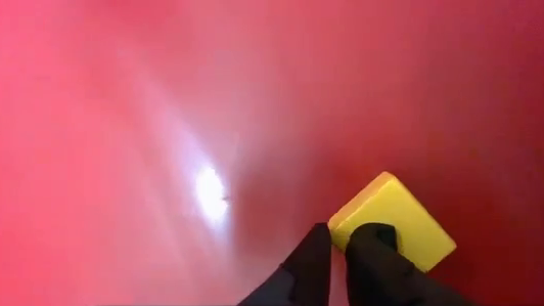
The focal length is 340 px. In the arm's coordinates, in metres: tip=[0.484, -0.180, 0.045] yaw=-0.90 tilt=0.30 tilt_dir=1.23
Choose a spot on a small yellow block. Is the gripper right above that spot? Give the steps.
Small yellow block: at (384, 204)
Where the gripper would land: (349, 220)
Gap right in the picture ≈ 0.013 m
Gap up in the picture ≈ 0.013 m
Picture right, in the arm's axes = (cos(yaw), sin(yaw)) = (cos(-0.90), sin(-0.90)) = (0.622, -0.783)
Picture up, in the arm's axes = (-sin(yaw), cos(yaw)) = (0.783, 0.622)
Move = gap right * picture right + gap up * picture up = 0.013 * (0.622, -0.783) + 0.013 * (0.783, 0.622) = (0.018, -0.002) m
New position = tip + move = (0.484, -0.180) + (0.018, -0.002) = (0.502, -0.182) m
Length of the move = sqrt(0.018^2 + (-0.002)^2) = 0.018 m
Lined up (within 0.02 m)? 0.018 < 0.02, so yes
